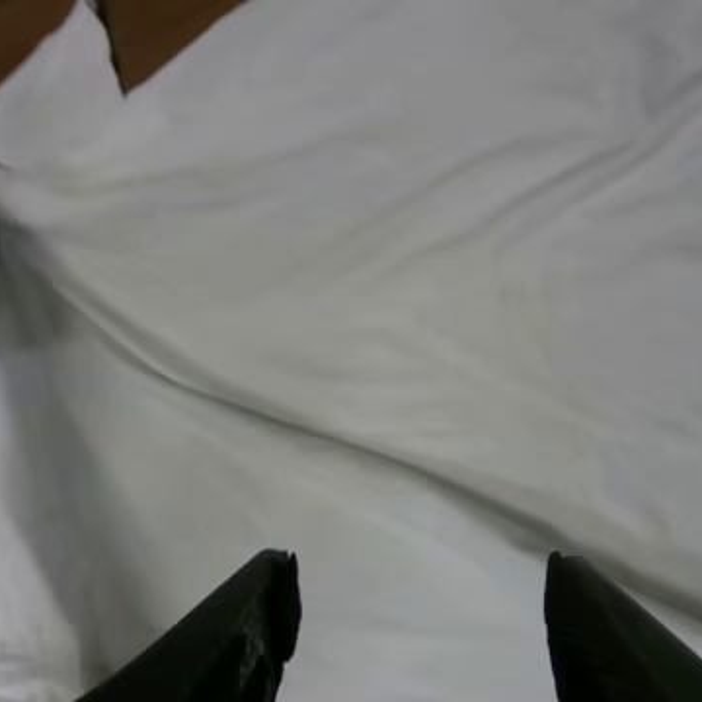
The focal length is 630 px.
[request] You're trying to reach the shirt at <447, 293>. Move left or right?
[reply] It's right for the shirt at <447, 293>.
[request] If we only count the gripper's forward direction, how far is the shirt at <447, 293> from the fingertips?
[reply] About 0.228 metres along the axis.
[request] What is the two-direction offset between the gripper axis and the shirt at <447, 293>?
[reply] You'd move 0.012 metres right and 0.035 metres down.
